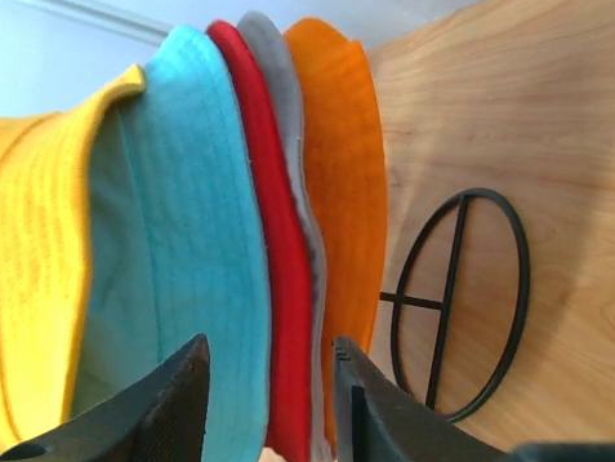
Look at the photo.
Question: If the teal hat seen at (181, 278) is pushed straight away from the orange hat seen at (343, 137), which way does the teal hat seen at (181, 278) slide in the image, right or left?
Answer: left

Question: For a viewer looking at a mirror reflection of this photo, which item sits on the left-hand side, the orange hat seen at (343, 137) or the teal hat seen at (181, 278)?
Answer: the orange hat

